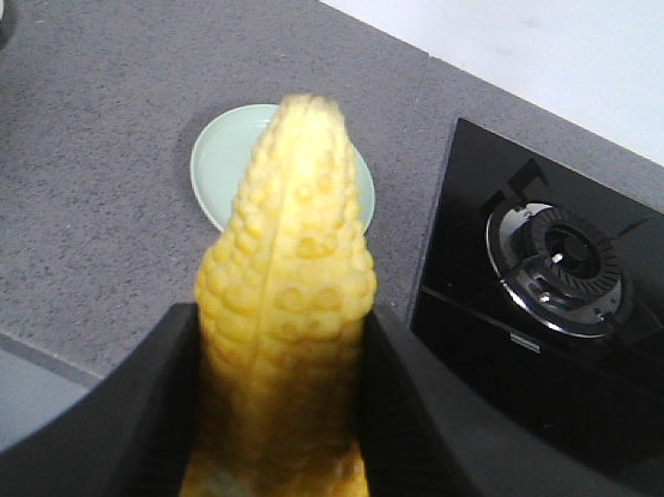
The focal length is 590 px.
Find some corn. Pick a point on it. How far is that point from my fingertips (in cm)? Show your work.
Where the fingertips would meet: pixel (283, 345), depth ≈ 12.0 cm
Corn: pixel (287, 279), depth ≈ 10.0 cm
Forward = object depth − fingertip depth = 10.0 − 12.0 = -2.0 cm
Right of the fingertips ≈ 0.1 cm
Down from the fingertips ≈ -1.6 cm
Distance = √(forward² + right² + down²) = √((-2.0)² + 0.1² + (-1.6)²) = 2.6 cm
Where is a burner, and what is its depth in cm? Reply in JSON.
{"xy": [555, 264], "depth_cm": 61.8}
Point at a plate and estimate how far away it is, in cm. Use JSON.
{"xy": [223, 147], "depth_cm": 61.4}
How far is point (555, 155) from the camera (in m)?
0.777
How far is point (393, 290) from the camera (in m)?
0.585
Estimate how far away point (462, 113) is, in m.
0.773
